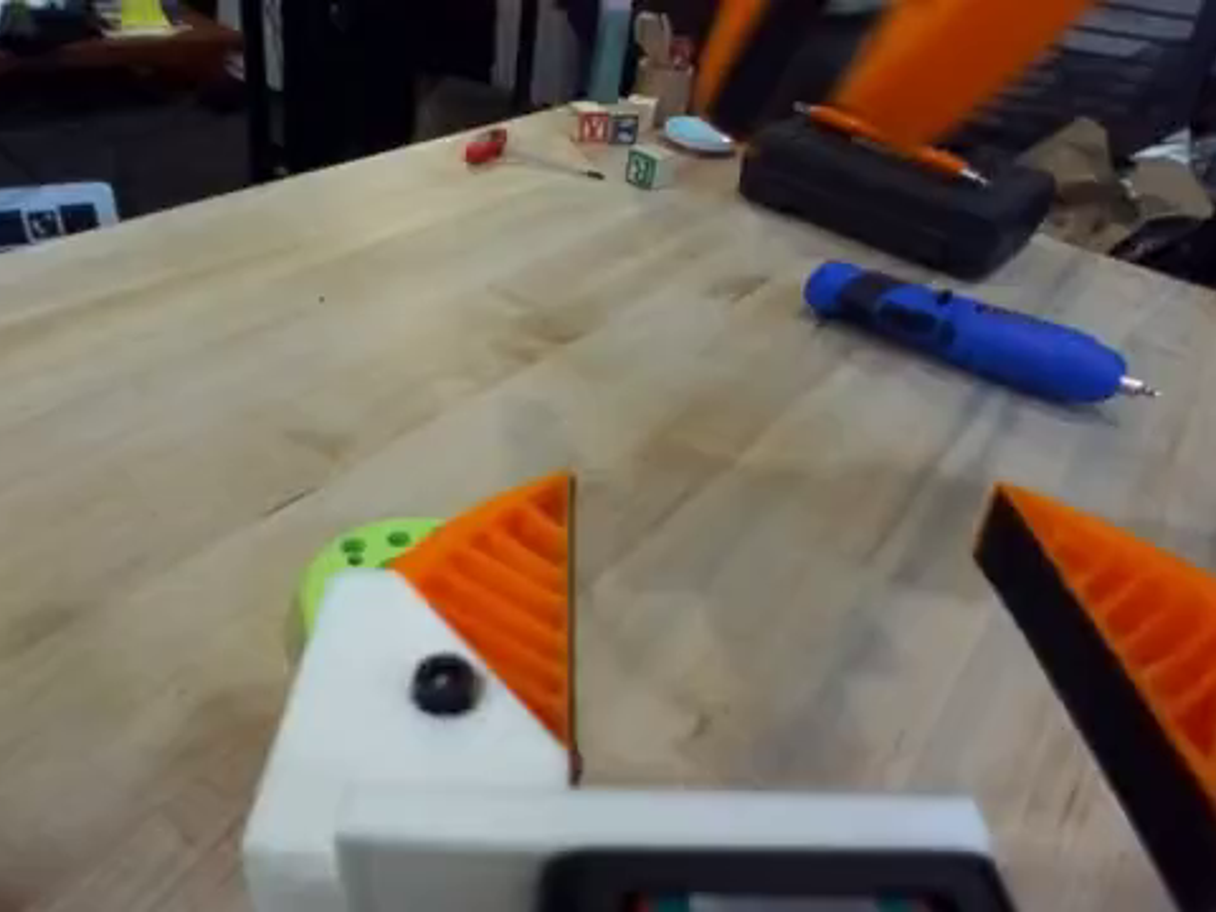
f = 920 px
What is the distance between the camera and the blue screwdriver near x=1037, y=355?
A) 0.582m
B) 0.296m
A) 0.582m
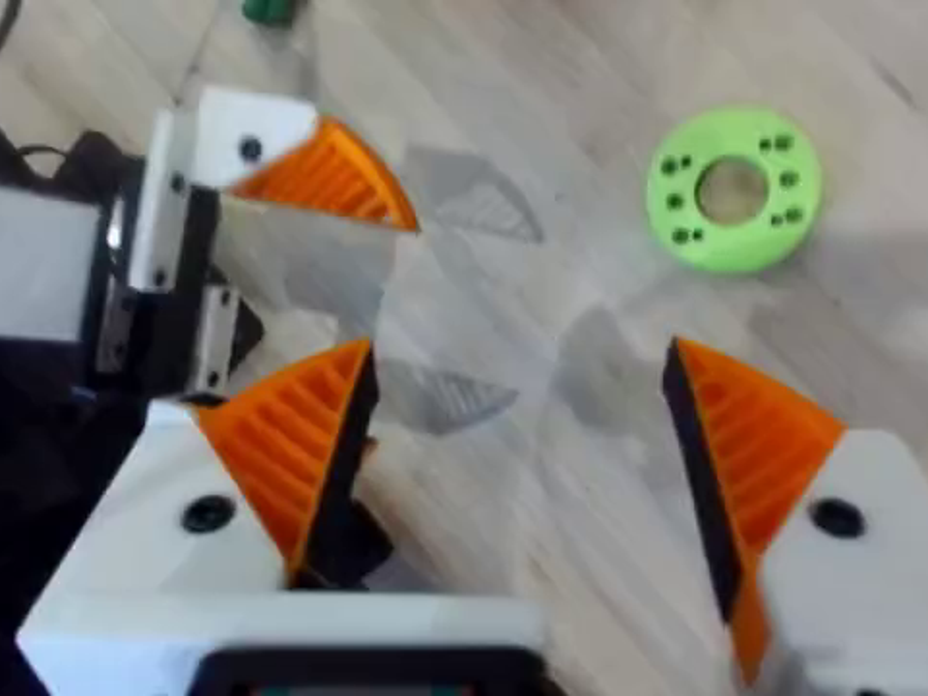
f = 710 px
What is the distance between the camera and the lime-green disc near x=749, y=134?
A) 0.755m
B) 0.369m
B) 0.369m
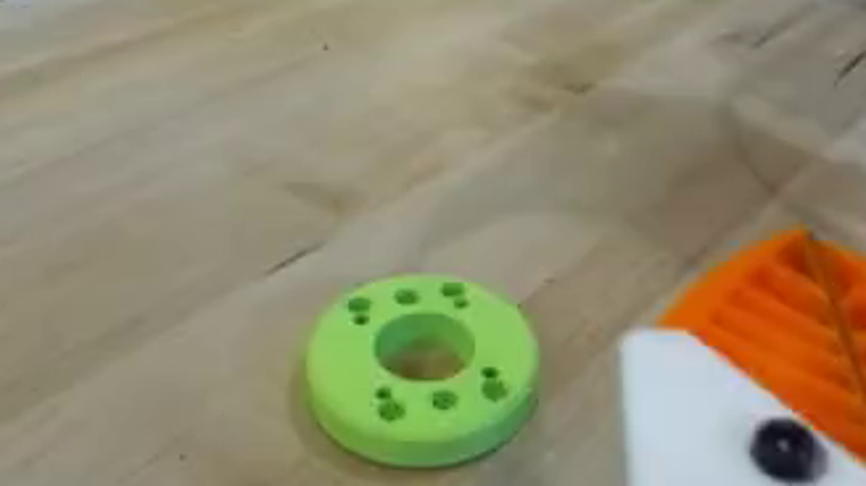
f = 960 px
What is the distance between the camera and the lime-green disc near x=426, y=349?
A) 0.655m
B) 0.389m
B) 0.389m
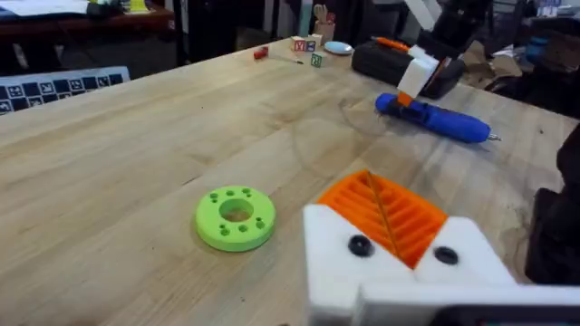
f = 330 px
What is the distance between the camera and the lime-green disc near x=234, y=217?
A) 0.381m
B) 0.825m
A) 0.381m
